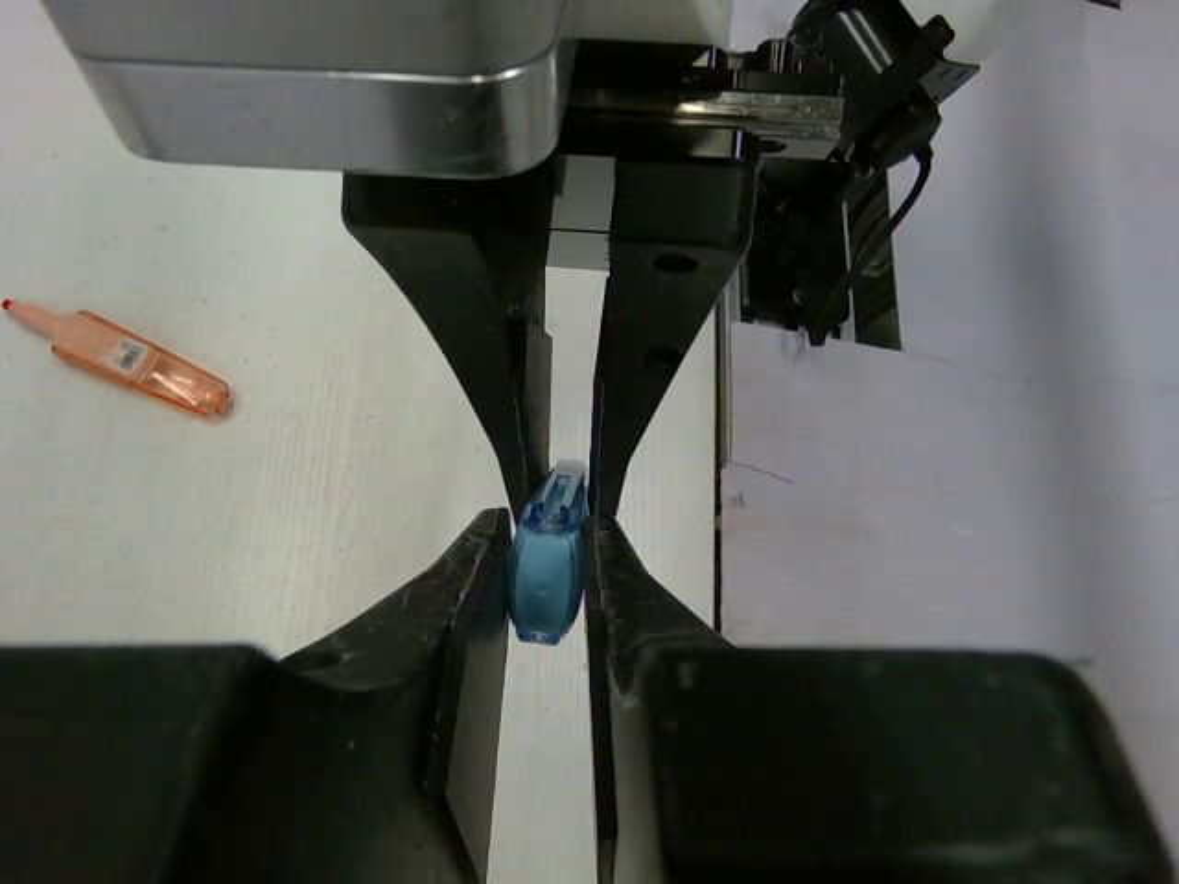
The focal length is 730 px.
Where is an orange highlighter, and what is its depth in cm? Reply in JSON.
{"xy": [87, 341], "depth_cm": 34.8}
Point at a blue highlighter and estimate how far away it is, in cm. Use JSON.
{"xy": [546, 551], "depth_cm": 12.5}
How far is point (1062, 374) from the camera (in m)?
0.49
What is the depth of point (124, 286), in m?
0.37
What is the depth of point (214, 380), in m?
0.36
